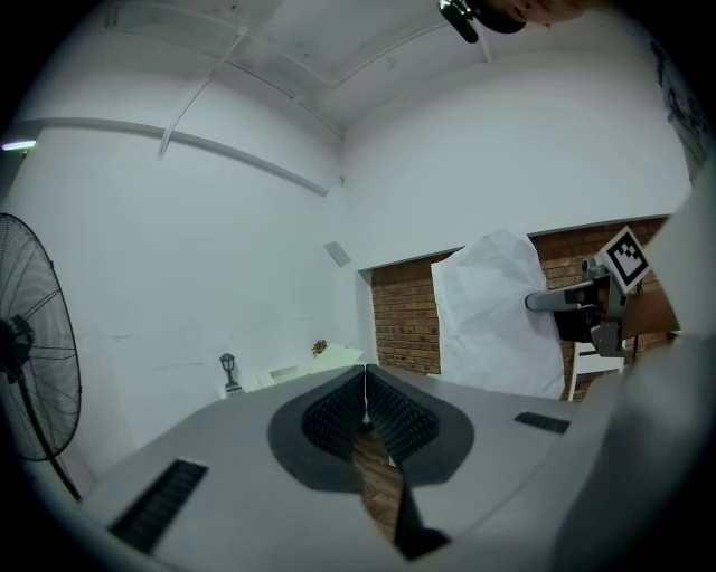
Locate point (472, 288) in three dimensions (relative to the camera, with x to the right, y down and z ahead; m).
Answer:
(0.195, 0.008, 0.264)

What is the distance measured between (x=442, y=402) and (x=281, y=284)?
1.117 m

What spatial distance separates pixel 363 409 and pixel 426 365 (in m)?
1.247

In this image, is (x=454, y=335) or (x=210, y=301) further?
(x=210, y=301)

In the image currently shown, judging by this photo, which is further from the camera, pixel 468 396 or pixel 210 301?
pixel 210 301

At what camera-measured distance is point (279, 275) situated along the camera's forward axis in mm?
1026

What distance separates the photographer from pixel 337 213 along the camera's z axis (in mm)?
1317

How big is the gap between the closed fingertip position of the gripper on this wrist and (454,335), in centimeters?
23.0

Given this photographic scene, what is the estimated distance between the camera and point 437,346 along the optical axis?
1086 millimetres

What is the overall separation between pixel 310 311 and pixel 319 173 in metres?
1.180

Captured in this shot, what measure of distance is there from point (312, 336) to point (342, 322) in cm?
30.4

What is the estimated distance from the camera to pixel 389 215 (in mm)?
1219

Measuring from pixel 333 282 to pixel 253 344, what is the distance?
0.766 metres

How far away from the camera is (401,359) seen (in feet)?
4.142

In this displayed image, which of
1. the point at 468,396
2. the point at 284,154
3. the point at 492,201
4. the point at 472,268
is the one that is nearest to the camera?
the point at 468,396

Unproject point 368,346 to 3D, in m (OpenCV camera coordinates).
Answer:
(0.063, 0.528, 1.361)

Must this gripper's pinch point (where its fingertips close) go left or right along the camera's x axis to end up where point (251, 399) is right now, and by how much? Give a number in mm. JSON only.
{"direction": "left", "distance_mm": 60}

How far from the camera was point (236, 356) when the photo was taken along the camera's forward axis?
0.750 metres

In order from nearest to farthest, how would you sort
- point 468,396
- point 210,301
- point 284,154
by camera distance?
point 468,396 < point 210,301 < point 284,154

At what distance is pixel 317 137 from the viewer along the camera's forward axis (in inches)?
51.92

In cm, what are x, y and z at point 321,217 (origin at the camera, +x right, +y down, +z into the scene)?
(-33.9, -57.6, 137.2)

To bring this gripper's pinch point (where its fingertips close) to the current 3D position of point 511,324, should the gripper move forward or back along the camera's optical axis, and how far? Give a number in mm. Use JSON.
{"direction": "forward", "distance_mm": 107}

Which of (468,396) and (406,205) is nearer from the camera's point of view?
(468,396)

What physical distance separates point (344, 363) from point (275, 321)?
0.493 m

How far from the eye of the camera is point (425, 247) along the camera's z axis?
1.066 m

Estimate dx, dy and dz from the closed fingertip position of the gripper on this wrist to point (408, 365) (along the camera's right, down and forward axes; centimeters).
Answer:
(36.4, 58.6, 110.3)

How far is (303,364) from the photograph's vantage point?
104.9cm
